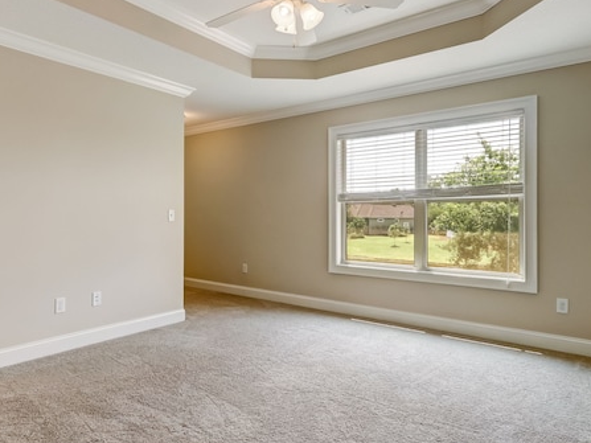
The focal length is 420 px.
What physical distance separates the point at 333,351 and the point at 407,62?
2573mm

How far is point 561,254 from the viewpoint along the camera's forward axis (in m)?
3.83

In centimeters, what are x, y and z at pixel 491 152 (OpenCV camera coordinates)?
(182, -65, 418)

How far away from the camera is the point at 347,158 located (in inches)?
199

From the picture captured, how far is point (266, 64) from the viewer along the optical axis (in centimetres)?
403

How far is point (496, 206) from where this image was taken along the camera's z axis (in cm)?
417

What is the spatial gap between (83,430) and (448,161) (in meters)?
3.86

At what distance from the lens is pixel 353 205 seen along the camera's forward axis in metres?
5.04

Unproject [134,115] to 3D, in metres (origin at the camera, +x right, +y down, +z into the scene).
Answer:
(-1.57, -1.03, 3.90)

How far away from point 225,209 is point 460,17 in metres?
3.72

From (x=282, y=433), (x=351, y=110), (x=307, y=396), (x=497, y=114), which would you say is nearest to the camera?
(x=282, y=433)

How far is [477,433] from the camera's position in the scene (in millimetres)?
2351

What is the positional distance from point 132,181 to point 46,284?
1226mm

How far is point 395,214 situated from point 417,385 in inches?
85.1

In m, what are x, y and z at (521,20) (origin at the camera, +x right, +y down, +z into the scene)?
(1.53, -1.38, 3.03)

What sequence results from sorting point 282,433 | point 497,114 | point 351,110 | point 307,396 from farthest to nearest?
point 351,110 > point 497,114 > point 307,396 > point 282,433

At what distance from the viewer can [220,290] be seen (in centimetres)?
605

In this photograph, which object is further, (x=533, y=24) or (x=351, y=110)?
(x=351, y=110)

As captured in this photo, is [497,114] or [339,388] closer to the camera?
[339,388]

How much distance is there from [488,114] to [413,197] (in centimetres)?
104

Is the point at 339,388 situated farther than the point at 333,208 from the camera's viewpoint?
No

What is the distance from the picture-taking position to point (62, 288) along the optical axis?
334 cm

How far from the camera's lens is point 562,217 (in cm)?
381
